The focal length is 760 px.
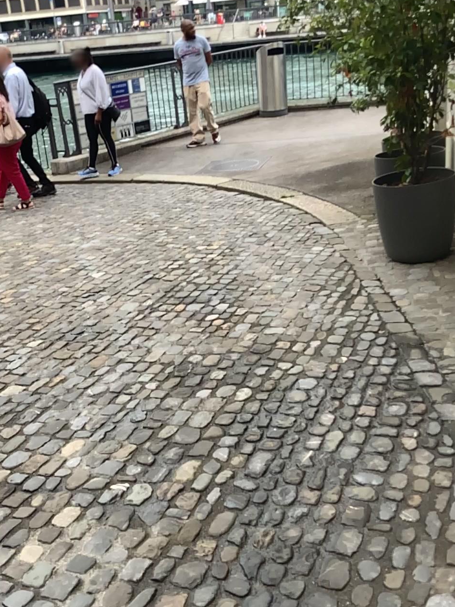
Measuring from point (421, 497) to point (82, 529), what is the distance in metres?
1.16

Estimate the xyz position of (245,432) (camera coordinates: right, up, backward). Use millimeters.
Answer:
(72, -531, -3141)

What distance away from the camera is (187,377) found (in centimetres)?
367

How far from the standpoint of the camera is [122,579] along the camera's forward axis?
2297 mm

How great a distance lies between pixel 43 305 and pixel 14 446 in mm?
1866

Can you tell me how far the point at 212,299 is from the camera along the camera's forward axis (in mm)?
4728

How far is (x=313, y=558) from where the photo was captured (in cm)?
234

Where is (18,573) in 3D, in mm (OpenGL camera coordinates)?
(-656, -844, -2355)

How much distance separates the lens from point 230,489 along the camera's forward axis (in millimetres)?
2746

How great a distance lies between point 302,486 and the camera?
2.74 meters

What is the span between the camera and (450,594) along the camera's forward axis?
215 centimetres

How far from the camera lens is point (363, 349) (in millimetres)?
3862

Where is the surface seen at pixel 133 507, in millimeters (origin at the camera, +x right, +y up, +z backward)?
(-331, -720, -2665)

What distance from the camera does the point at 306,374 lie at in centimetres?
363
